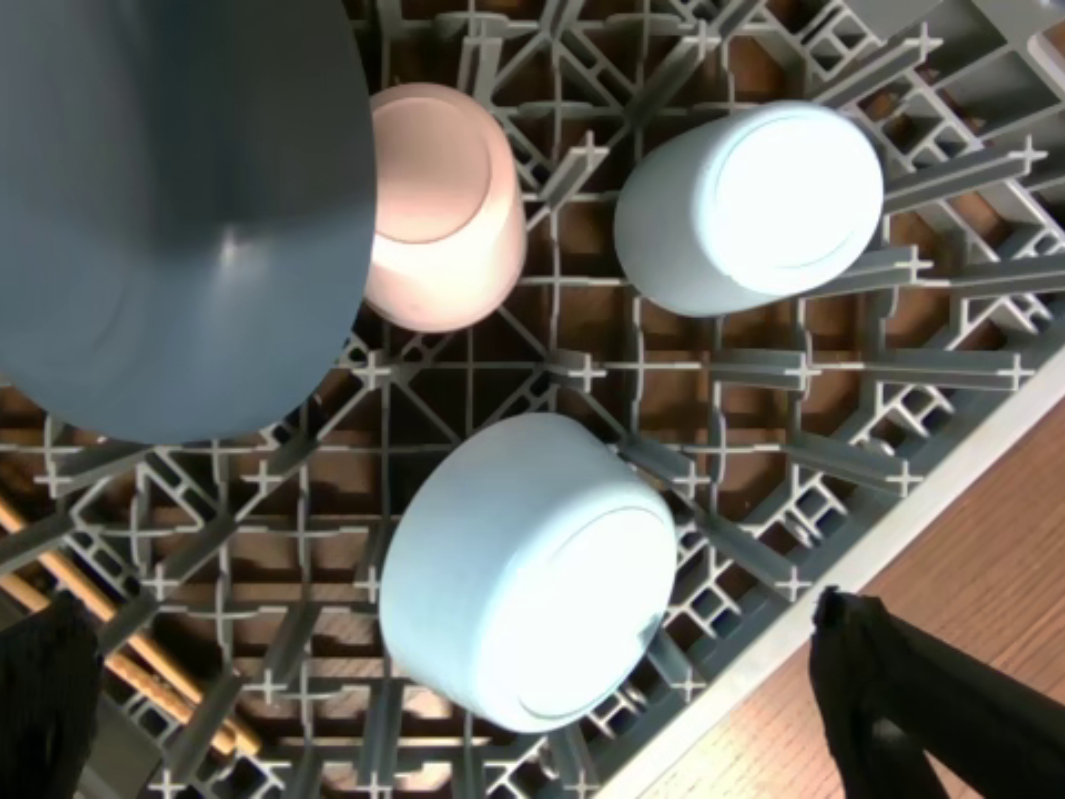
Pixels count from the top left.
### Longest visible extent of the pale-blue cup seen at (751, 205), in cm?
9.9 centimetres

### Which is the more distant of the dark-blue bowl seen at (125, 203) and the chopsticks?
The chopsticks

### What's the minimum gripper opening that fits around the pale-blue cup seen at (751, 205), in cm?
5.8 centimetres

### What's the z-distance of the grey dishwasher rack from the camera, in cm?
34.3 centimetres

